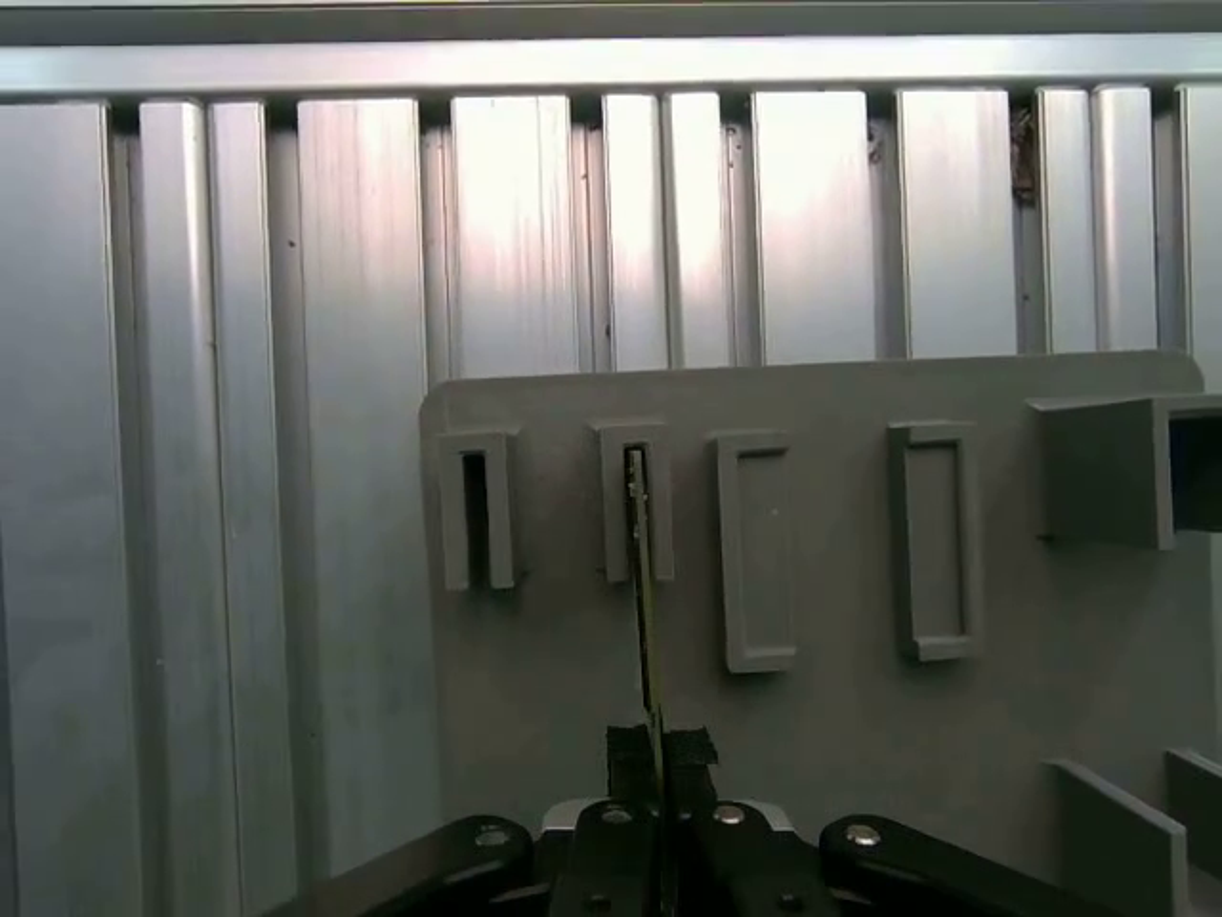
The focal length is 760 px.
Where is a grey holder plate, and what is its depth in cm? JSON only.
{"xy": [902, 639], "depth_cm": 19.2}
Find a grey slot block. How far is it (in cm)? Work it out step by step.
Position in the image: (753, 469)
Opposite edges: (749, 432), (764, 671)
Apparent size = √((764 - 749)² + (671 - 432)²) = 239 px
True size ≈ 5.8 cm
Depth = focal length · true size / apparent size = 760 · 5.8 / 239 = 18.4 cm
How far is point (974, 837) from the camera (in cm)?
19.7
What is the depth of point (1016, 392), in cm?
19.6
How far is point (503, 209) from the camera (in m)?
0.198
